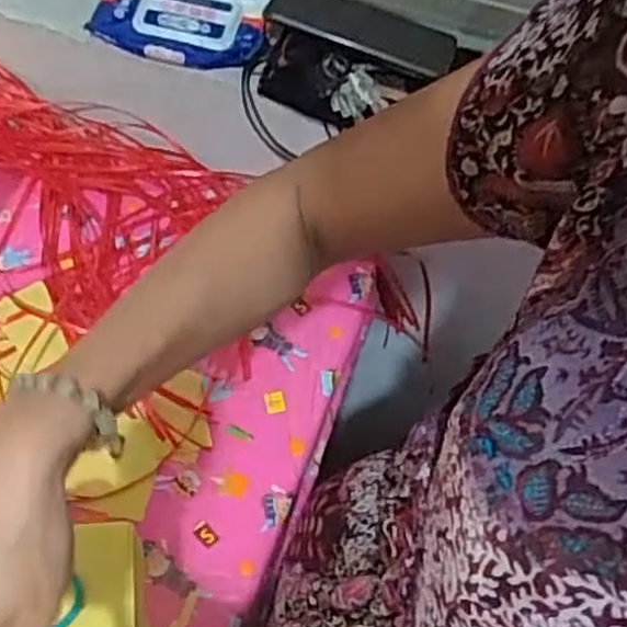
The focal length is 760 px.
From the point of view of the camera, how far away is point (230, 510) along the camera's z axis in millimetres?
677

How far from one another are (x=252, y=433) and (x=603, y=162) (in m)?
0.482

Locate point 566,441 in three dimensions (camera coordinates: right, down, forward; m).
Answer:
(0.076, 0.041, 0.253)

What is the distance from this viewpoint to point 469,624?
0.281 meters

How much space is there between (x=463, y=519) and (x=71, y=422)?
0.523 feet

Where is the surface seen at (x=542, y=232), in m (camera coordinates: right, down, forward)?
(0.090, -0.031, 0.342)

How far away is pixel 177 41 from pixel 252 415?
358 millimetres

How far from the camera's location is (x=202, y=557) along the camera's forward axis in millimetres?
652

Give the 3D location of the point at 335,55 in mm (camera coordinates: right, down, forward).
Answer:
(12, -218, 693)

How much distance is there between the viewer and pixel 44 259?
0.768 m

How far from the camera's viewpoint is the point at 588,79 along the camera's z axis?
28.2 cm

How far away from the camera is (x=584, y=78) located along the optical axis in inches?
11.15

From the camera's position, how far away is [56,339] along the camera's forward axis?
0.699m

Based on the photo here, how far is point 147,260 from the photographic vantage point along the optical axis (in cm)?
78.2

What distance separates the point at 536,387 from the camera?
266 millimetres

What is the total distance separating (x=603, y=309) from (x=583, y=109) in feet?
0.251

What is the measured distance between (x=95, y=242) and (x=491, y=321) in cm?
59.7
